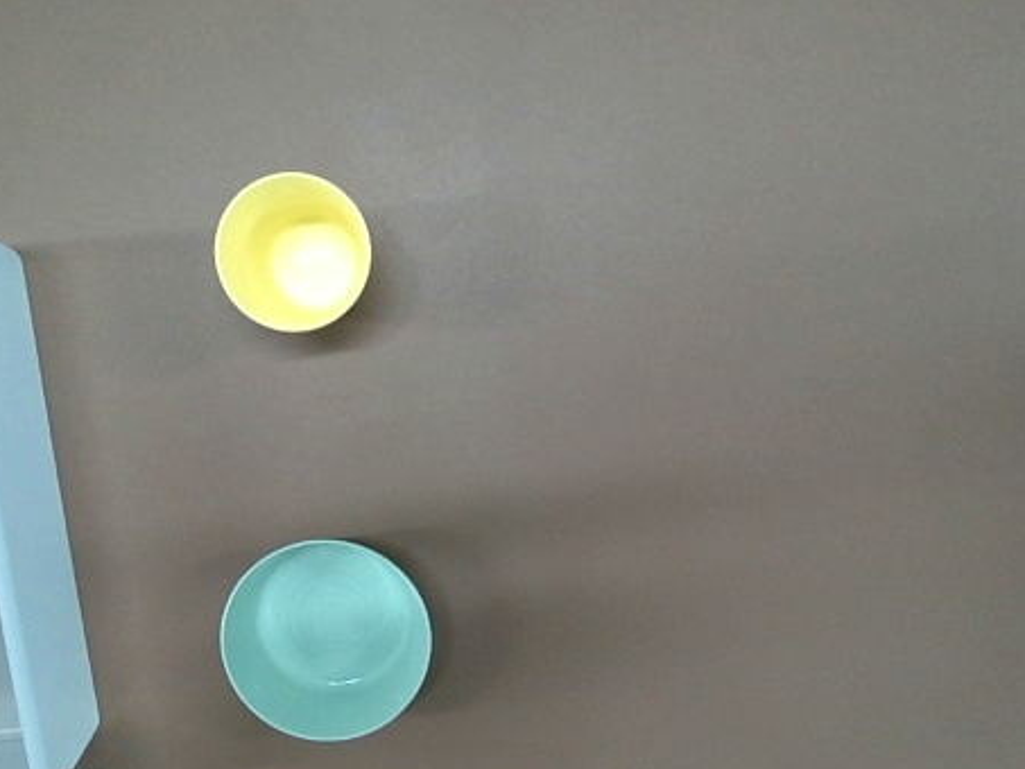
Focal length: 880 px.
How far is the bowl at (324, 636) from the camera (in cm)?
50.4
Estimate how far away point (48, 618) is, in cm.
48.2
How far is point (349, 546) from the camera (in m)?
0.51
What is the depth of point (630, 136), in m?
0.49
